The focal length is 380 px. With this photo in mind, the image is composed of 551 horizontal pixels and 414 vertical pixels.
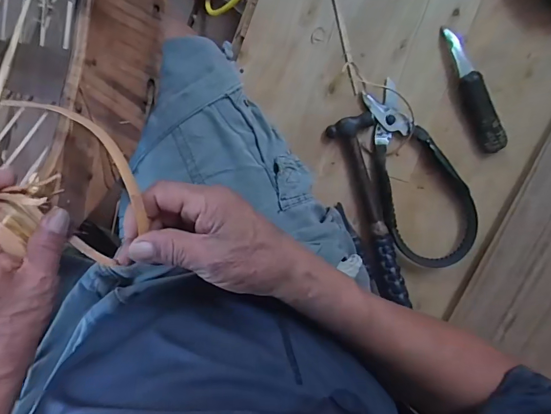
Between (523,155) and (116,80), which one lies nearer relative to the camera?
(116,80)

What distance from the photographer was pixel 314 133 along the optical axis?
1.492ft

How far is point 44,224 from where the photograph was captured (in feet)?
0.93

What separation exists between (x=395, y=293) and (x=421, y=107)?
0.22 m

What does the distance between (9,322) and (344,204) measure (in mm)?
343

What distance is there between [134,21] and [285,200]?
20.1cm

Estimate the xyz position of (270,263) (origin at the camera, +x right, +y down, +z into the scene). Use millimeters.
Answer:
(-3, 37, 251)

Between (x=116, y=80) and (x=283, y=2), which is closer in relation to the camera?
(x=116, y=80)

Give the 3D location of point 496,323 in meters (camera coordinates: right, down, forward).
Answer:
(0.236, 0.124, 0.410)

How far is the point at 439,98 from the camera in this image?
438mm

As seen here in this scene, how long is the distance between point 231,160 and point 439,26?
0.28 meters

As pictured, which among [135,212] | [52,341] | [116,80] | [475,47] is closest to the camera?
[135,212]

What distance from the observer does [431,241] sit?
46.7 centimetres

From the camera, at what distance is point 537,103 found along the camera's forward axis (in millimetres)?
432

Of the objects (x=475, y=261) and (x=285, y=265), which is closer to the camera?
(x=285, y=265)

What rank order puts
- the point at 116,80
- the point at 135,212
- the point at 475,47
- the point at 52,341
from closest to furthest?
the point at 135,212 → the point at 116,80 → the point at 52,341 → the point at 475,47

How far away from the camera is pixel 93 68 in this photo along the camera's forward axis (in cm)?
29.8

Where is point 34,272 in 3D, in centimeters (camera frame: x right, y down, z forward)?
(-17.2, 4.7, 27.5)

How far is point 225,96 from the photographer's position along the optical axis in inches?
14.56

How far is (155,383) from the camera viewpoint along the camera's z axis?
0.772 feet

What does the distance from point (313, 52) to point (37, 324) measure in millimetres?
378

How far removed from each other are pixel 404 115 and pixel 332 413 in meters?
0.33

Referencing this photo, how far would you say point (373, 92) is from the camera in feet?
1.47
